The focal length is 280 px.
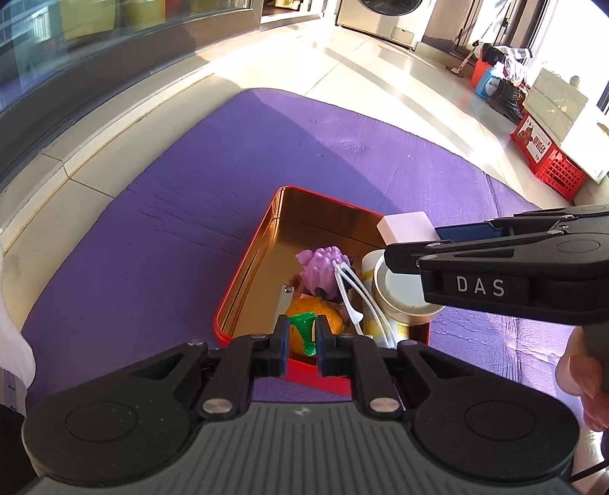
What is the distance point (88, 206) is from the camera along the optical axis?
0.337 m

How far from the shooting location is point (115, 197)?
1.171 feet

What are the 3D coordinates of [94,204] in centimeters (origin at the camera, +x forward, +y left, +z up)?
(34.2, 31.4, 7.6)

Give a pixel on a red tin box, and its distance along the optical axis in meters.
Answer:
(244, 267), 0.250 meters

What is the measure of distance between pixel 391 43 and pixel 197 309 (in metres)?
2.184

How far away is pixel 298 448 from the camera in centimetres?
4.7

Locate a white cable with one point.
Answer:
(369, 299)

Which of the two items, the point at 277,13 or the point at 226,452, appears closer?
the point at 226,452

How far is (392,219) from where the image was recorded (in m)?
0.186

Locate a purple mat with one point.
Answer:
(152,236)

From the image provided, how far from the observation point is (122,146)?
1.397ft

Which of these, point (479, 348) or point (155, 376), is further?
point (479, 348)

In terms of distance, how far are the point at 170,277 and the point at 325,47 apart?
1241 mm

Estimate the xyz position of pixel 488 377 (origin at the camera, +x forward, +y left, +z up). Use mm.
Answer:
(60, -51, -34)

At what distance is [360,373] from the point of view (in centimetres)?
7.3

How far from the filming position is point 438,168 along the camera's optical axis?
517 millimetres

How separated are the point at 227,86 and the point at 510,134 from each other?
1154mm

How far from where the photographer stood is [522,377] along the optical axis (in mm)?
283

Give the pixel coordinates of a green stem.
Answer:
[304, 327]

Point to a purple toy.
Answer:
[322,270]

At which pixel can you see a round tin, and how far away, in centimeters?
[401, 304], 23.2 centimeters

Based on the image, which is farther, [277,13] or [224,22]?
[277,13]

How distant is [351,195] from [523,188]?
24.69 inches
